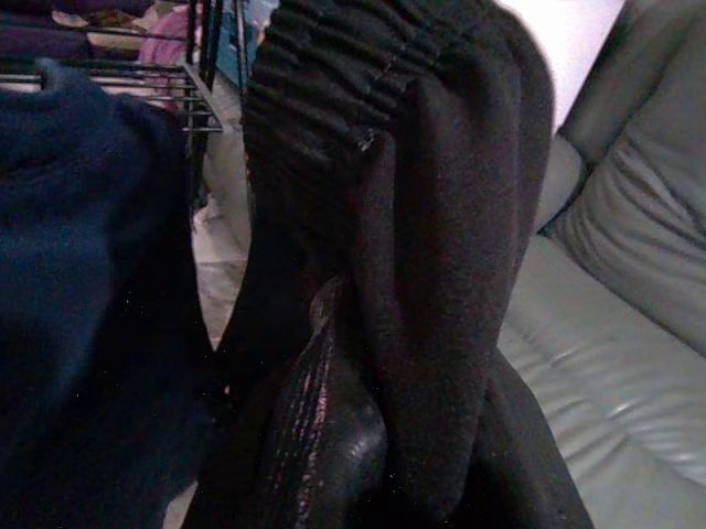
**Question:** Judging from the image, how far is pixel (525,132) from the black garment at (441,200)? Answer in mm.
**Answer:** 27 millimeters.

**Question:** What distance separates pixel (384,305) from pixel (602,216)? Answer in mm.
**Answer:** 913 millimeters.

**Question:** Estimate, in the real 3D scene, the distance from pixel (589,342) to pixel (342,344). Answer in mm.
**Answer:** 714 millimeters.

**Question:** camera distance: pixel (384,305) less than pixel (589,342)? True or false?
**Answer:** True.

